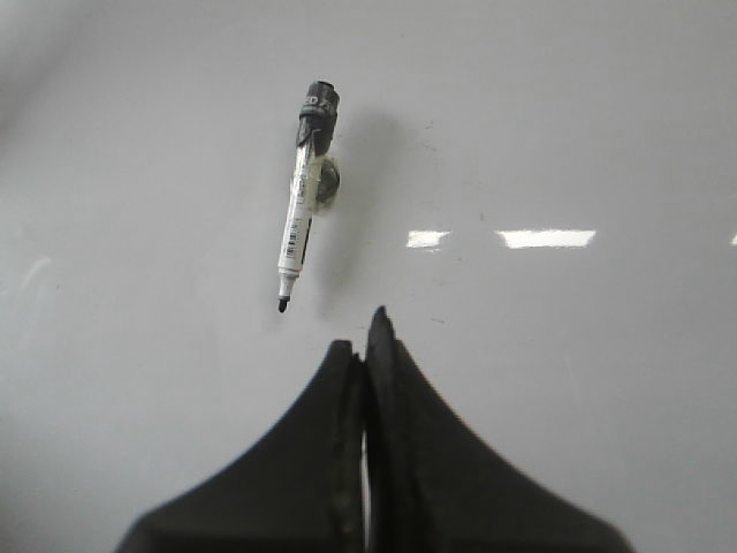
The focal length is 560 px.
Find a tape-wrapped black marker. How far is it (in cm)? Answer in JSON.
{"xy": [318, 114], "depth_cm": 32.1}
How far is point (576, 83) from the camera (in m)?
0.36
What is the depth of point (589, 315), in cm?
34.8
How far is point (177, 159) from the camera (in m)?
0.36
